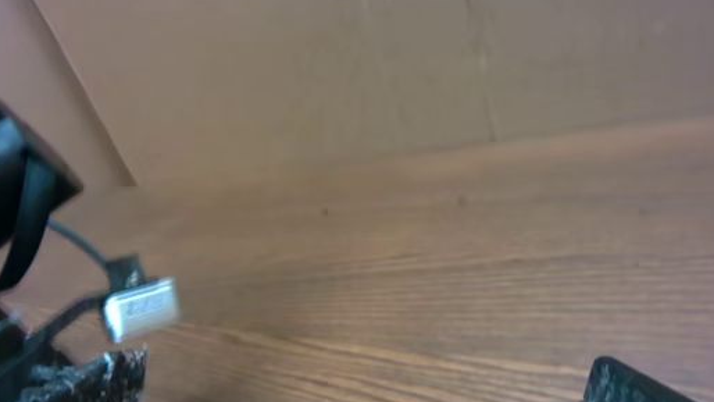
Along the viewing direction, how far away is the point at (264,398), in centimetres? 34.0 centimetres
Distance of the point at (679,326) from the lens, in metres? 0.276 metres
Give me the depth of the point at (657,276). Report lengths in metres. 0.317 metres
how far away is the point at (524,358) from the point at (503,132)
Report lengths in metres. 0.378 metres
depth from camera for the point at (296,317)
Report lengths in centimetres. 41.4 centimetres
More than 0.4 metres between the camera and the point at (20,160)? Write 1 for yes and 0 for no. 0
